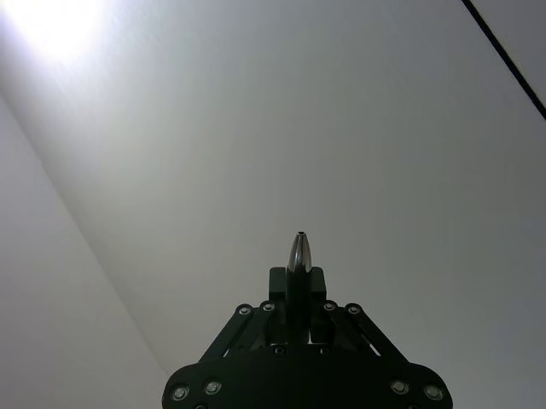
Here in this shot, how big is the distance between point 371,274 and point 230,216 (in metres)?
0.229

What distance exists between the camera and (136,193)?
66.8cm

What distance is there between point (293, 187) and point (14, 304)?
27.79 inches

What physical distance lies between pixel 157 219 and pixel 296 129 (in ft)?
1.248

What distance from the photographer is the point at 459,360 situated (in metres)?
0.374

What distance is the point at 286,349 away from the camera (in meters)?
0.120

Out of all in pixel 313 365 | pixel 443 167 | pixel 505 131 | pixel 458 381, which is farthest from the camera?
pixel 458 381

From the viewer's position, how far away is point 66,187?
34.32 inches

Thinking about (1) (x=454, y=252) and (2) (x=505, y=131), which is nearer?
(2) (x=505, y=131)

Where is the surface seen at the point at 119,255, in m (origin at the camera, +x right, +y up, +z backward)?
(-0.380, -0.125, -0.819)

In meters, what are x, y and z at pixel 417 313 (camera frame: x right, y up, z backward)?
(0.165, -0.127, -0.385)

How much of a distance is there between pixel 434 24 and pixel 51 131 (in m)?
0.855

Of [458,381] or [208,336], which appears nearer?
[458,381]

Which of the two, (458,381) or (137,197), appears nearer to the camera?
(458,381)

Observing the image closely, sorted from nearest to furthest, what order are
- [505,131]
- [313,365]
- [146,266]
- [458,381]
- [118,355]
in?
[313,365] < [505,131] < [458,381] < [146,266] < [118,355]

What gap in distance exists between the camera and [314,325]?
148mm

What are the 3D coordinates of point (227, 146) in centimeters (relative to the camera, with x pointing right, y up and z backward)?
(-6.7, 8.1, -47.3)

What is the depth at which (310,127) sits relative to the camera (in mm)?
385

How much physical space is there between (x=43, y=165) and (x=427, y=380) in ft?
3.396

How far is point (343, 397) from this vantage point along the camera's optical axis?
101 millimetres

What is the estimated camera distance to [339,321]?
14.1cm

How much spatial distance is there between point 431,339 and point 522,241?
0.518 feet

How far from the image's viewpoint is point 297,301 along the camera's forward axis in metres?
0.149
